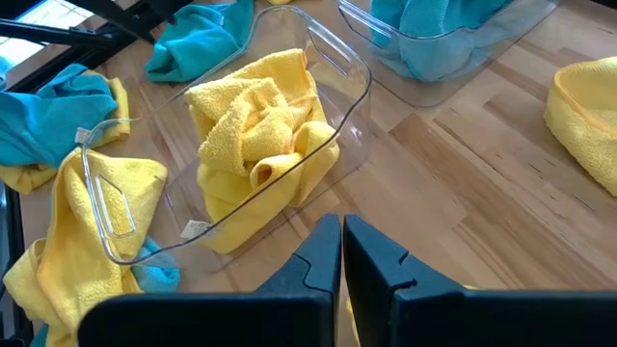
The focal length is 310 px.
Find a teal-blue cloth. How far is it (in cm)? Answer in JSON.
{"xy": [206, 37], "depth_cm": 46.5}
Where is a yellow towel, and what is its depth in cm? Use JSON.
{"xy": [255, 110], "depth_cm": 30.4}
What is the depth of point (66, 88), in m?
0.455
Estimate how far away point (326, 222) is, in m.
0.099
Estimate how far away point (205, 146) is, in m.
0.291
